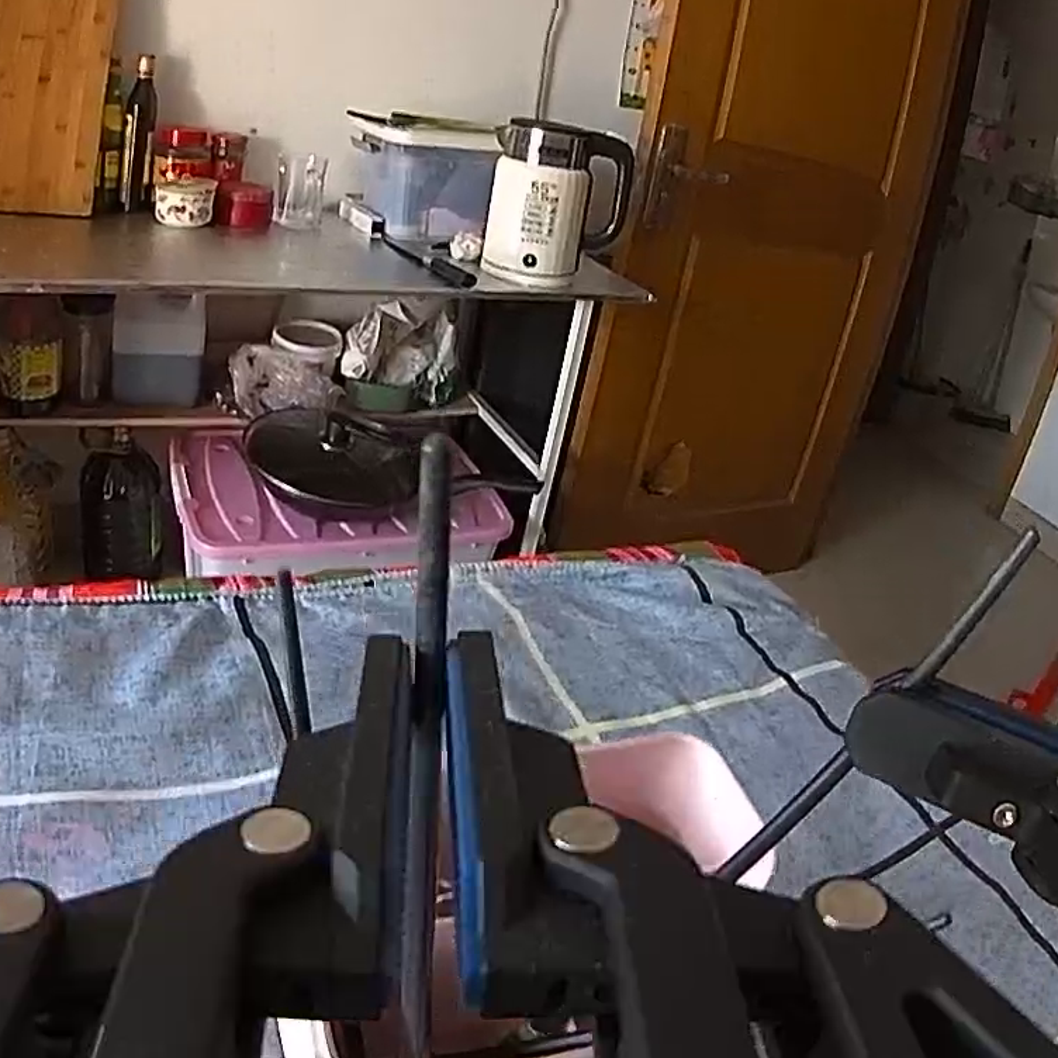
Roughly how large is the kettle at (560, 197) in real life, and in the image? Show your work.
Actual size: about 23.2 cm
Edges: (548, 280), (571, 126)
Size in the image = sqrt((571 - 548)^2 + (280 - 126)^2) = 156 px
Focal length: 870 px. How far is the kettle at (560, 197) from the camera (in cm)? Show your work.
Depth = focal length * actual size / size in the image = 870 * 23.2 / 156 = 129.4 cm
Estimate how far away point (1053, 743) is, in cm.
12.8
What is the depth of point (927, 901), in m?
0.36
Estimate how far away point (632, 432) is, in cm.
160.9
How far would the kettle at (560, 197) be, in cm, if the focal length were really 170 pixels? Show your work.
Depth = focal length * actual size / size in the image = 170 * 23.2 / 156 = 25.3 cm
